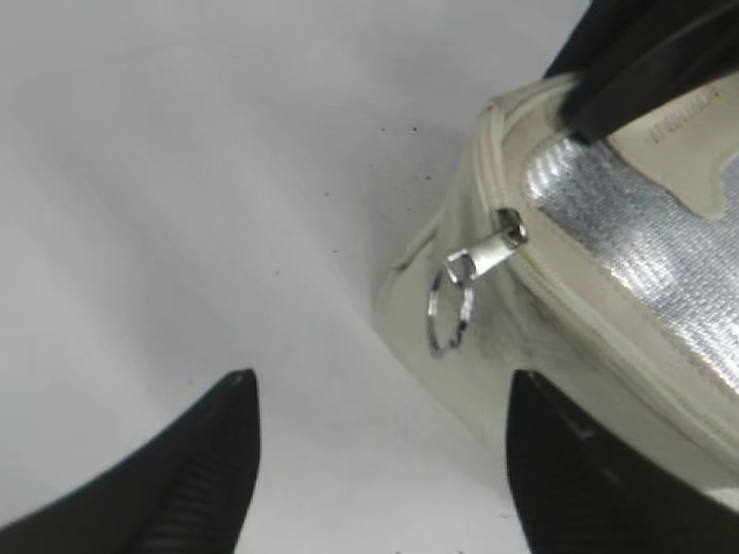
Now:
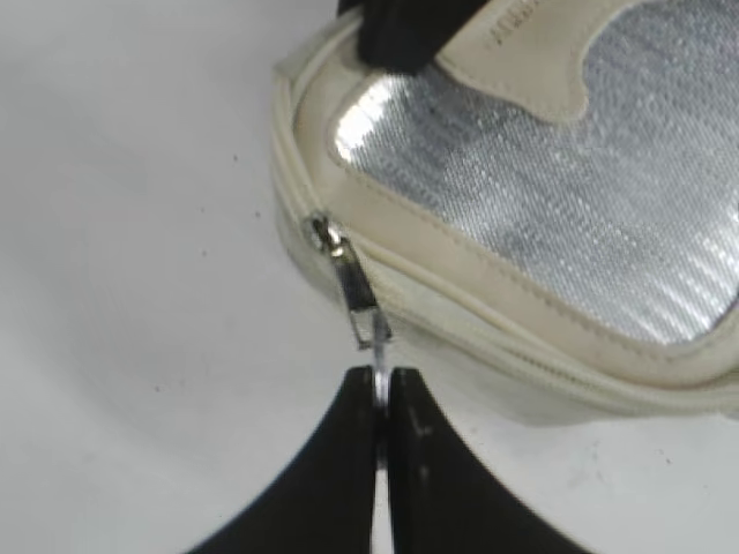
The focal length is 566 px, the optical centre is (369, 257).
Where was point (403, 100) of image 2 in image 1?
[578, 163]
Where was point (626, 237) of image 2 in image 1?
out of view
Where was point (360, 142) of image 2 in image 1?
[542, 184]
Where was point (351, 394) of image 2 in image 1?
on the gripper
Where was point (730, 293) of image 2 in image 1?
out of view
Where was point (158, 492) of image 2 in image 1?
hidden
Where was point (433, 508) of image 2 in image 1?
on the gripper
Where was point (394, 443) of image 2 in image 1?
on the gripper
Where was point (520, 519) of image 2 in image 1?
on the gripper
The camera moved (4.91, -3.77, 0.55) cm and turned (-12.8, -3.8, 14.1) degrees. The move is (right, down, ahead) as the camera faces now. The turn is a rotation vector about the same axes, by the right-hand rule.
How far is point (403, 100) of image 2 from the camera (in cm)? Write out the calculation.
Match in image 1: (578, 163)
Lens distortion: small
With the camera's turn undone = (578, 163) rotated by (12.8, 3.8, -14.1) degrees = (591, -38)
Shift in x = 591 - 403 = 188 px
Pixels from centre = 591 - 369 = 222 px
Depth = (focal length × move right - pixels from centre × move ahead) / shift = (566 × 4.91 - 222 × 0.55) / 188 = (2779.06 - 122.1) / 188 = 2656.96 / 188 = 14.1 cm
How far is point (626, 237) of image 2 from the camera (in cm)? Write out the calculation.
Match in image 1: out of view, so can't triangulate
Depth ≈ 14.2 cm
